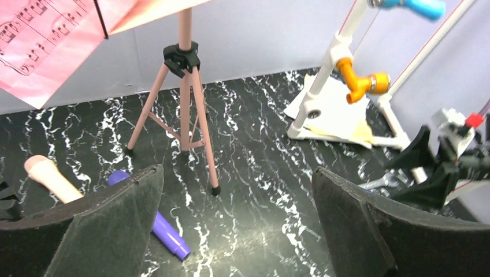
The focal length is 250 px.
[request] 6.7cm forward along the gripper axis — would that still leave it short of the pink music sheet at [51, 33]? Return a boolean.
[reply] true
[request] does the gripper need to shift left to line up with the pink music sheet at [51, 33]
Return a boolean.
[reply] true
